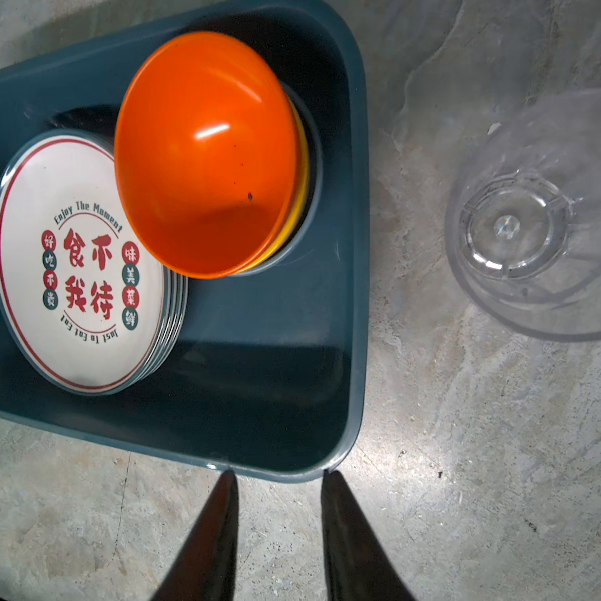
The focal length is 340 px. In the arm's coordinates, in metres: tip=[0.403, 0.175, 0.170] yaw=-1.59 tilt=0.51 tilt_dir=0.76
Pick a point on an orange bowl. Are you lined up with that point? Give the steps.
Orange bowl: pixel (205, 156)
Where the gripper would land: (275, 488)
Gap right in the image ≈ -0.083 m
Gap up in the image ≈ 0.116 m
Image right, in the arm's axes = (cos(yaw), sin(yaw)) = (cos(-1.59), sin(-1.59)) = (-0.019, -1.000)
Image up, in the arm's axes = (-sin(yaw), cos(yaw)) = (1.000, -0.019)
Move = gap right × image right + gap up × image up = -0.083 × (-0.019, -1.000) + 0.116 × (1.000, -0.019) = (0.118, 0.081) m
Target = tip + move = (0.403, 0.175) + (0.118, 0.081) = (0.521, 0.256) m
Length of the move = √(0.118² + 0.081²) = 0.143 m
Lined up (within 0.02 m)? 0.143 ≥ 0.02, so no
